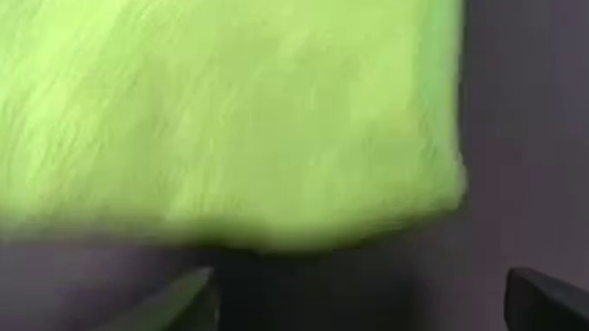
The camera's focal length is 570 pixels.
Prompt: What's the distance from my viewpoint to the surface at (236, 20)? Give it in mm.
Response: 130 millimetres

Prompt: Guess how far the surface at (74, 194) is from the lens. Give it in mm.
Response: 118 millimetres

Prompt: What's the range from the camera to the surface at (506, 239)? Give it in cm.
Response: 13.9 centimetres

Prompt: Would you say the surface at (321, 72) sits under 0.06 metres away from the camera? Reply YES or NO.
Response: NO

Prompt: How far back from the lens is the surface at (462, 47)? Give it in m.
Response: 0.144 metres

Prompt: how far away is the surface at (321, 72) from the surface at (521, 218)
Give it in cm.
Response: 6.3 centimetres

